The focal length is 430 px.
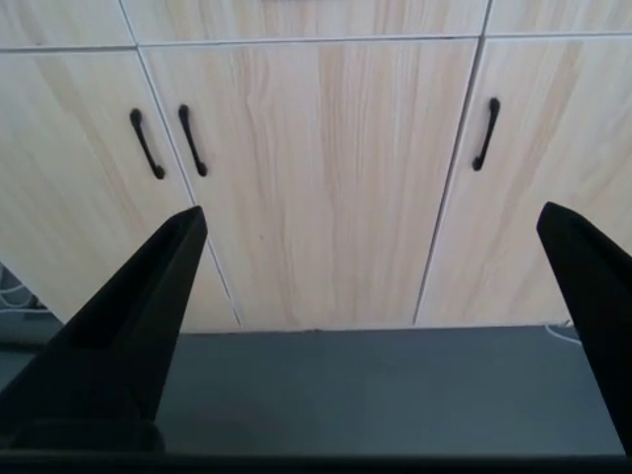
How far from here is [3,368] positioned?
117.1cm

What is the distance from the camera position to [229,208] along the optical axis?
0.772 m

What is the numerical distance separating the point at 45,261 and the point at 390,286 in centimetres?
73.4

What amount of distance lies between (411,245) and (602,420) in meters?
0.649

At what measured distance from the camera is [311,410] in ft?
3.412

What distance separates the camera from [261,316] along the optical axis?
110.1cm

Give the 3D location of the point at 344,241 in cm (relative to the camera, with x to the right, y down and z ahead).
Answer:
(5.8, 1.1, 85.0)

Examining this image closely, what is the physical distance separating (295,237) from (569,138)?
0.502 metres

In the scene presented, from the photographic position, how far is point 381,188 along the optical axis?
73.1cm

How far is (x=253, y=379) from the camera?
3.564 ft

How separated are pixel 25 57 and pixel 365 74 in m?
0.423

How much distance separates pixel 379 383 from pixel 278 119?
72.2cm

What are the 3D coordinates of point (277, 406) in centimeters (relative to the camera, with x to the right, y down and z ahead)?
(-9.1, 41.3, 105.2)

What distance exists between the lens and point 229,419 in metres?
1.046

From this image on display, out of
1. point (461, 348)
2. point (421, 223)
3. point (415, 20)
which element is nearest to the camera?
point (415, 20)

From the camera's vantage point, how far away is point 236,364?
1.110 m

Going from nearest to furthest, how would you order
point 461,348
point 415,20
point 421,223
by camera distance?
point 415,20 → point 421,223 → point 461,348

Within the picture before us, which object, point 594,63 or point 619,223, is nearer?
point 594,63

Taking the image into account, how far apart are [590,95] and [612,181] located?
21.2cm

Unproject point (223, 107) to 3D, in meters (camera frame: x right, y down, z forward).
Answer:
(-0.127, -0.179, 0.608)

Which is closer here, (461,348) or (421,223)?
(421,223)

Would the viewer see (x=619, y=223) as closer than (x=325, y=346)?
Yes

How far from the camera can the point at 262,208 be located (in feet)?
2.531
